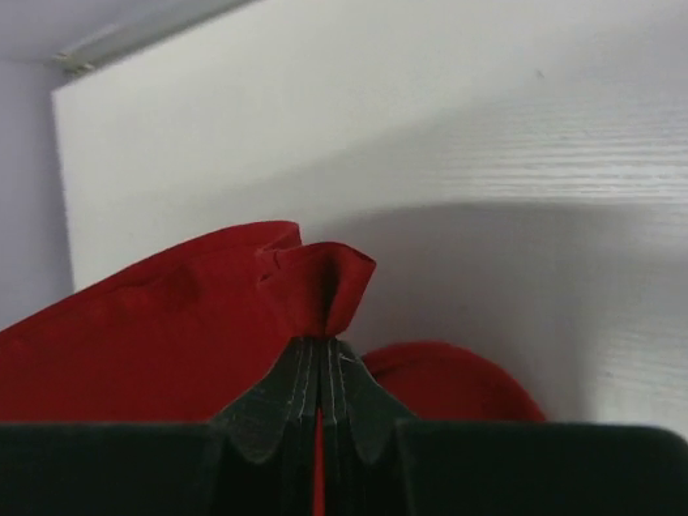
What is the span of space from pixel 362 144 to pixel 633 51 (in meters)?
0.166

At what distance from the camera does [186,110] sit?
0.492 meters

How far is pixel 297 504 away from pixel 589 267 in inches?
9.76

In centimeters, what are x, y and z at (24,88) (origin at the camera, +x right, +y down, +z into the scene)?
(-43.6, -23.1, 67.3)

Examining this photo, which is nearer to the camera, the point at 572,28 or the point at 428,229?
the point at 572,28

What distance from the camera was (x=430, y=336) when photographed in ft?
1.089

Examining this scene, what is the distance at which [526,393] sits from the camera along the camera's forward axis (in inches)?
11.46

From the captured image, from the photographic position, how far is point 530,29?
0.267 metres

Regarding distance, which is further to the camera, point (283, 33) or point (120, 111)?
point (120, 111)

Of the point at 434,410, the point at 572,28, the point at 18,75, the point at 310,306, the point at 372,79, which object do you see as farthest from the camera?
the point at 18,75

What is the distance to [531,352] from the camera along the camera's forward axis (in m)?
0.288

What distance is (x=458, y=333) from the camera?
1.043ft

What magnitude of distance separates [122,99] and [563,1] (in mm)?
490

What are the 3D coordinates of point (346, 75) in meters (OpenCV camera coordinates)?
(0.002, -0.126, 0.353)

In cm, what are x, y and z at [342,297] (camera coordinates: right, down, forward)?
(0.0, 1.0, 13.4)

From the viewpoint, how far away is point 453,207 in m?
0.310

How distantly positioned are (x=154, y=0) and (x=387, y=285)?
38.0cm

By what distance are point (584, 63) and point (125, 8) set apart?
464 mm

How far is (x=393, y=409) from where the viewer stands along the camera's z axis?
8.5 centimetres

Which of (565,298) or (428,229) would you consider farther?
(428,229)

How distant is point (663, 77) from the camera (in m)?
0.232

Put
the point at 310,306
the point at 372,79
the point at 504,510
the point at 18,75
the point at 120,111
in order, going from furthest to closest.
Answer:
1. the point at 18,75
2. the point at 120,111
3. the point at 372,79
4. the point at 310,306
5. the point at 504,510

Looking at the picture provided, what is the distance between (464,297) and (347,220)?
0.102 meters
